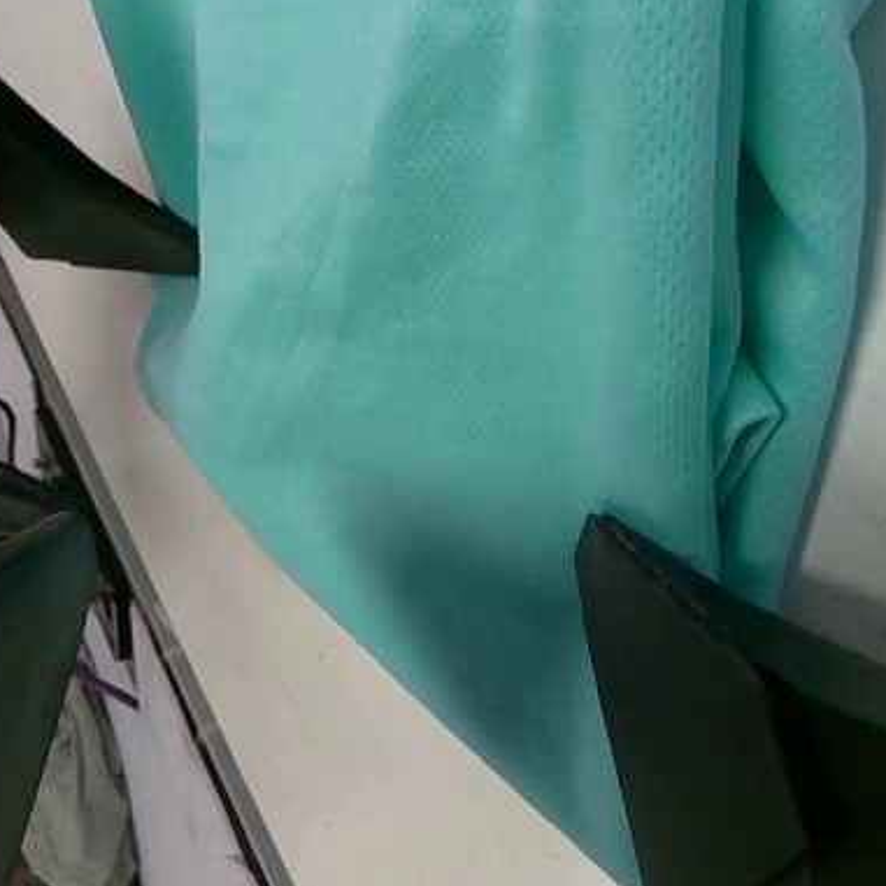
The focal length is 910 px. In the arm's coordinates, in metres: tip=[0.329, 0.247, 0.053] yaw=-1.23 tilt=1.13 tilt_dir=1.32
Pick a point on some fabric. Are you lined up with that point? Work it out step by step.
Fabric: at (505, 136)
Where the gripper would land, going straight down: (454, 507)
Gap right in the image ≈ 0.014 m
Gap up in the image ≈ 0.063 m
Image right, in the arm's axes = (cos(yaw), sin(yaw)) = (cos(-1.23), sin(-1.23)) = (0.334, -0.942)
Image up, in the arm's axes = (-sin(yaw), cos(yaw)) = (0.942, 0.334)
Move = gap right × image right + gap up × image up = 0.014 × (0.334, -0.942) + 0.063 × (0.942, 0.334) = (0.064, 0.008) m
Target = tip + move = (0.329, 0.247) + (0.064, 0.008) = (0.393, 0.255) m
Length of the move = √(0.064² + 0.008²) = 0.064 m
Lined up (within 0.02 m)? 0.064 ≥ 0.02, so no
